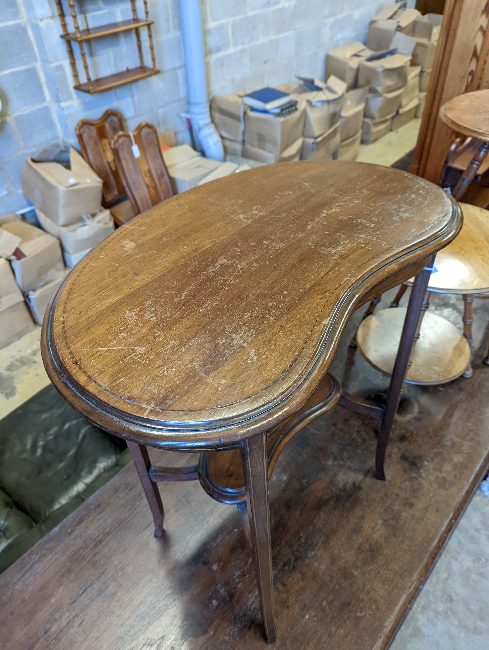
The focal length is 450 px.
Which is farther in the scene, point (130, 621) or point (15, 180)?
point (15, 180)

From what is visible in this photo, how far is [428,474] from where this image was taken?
158cm

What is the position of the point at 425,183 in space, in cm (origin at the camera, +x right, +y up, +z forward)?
(51, 40, 127)

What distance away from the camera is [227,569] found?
4.46 ft

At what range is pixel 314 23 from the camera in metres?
3.81

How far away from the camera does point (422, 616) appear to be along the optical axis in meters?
1.48

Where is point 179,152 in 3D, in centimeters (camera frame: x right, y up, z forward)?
(-45, 119, 313)

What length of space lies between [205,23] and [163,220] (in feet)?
8.21

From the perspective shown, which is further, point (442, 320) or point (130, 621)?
point (442, 320)

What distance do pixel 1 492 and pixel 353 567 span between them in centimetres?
118

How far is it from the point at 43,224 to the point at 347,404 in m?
2.04

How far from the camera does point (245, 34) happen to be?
10.9 ft

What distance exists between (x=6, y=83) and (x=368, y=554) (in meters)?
2.66

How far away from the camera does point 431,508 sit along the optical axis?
4.85ft

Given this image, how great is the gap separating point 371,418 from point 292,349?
1093 millimetres

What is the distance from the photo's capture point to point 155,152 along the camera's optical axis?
98.0 inches

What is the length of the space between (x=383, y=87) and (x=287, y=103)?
1.42m

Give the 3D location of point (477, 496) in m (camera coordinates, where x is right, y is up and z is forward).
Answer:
(0.92, -0.68, 1.78)

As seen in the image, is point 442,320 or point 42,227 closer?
point 442,320

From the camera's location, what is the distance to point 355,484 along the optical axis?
1.55m

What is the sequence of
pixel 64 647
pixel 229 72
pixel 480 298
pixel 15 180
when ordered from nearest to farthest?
1. pixel 64 647
2. pixel 480 298
3. pixel 15 180
4. pixel 229 72

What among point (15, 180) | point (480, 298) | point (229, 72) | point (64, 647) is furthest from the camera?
point (229, 72)

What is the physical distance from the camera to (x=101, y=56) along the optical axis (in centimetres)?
258
